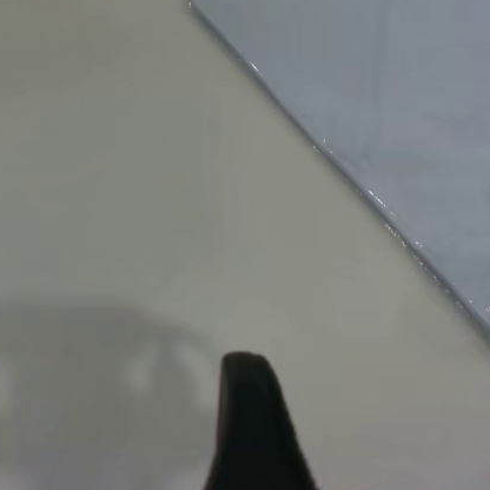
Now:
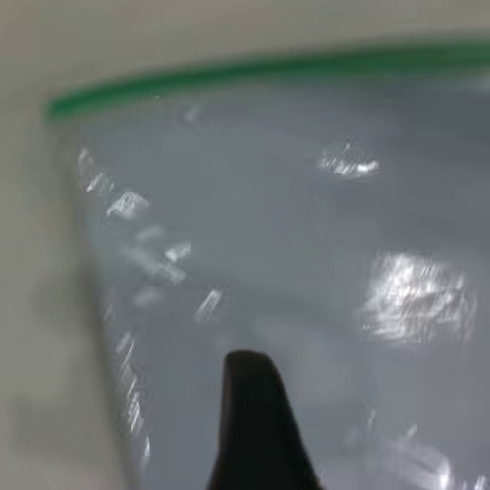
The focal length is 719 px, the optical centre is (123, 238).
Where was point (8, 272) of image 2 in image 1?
[228, 22]
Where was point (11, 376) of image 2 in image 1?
[199, 99]
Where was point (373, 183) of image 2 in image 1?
out of view
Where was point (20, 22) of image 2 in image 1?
out of view
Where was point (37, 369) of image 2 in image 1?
[221, 102]
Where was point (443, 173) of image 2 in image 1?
out of view
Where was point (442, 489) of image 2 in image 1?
out of view
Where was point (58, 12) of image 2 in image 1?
out of view
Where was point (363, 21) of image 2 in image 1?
out of view
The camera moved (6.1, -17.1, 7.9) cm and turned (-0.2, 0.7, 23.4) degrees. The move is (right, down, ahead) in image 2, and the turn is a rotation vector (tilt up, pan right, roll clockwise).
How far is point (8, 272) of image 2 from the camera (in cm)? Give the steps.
Match in image 1: (228, 22)
Lens distortion: small
Without the rotation = (228, 22) rotated by (0.2, -0.7, -23.4) degrees = (125, -3)
Shift in y = -3 - 272 = -275 px
Pixels from centre = -3 - 238 = -241 px
Depth = (focal length · move down - pixels from centre · move ahead) / shift = (719 · (-17.1) - (-241) · 7.9) / (-275) = (-12294.9 - (-1903.9)) / (-275) = -10391 / (-275) = 37.8 cm
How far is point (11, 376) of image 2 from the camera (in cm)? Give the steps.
Match in image 1: (199, 99)
Lens distortion: small
Without the rotation = (199, 99) rotated by (0.2, -0.7, -23.4) degrees = (128, 80)
Shift in y = 80 - 376 = -296 px
Pixels from centre = 80 - 238 = -158 px
Depth = (focal length · move down - pixels from centre · move ahead) / shift = (719 · (-17.1) - (-158) · 7.9) / (-296) = (-12294.9 - (-1248.2)) / (-296) = -11046.7 / (-296) = 37.3 cm
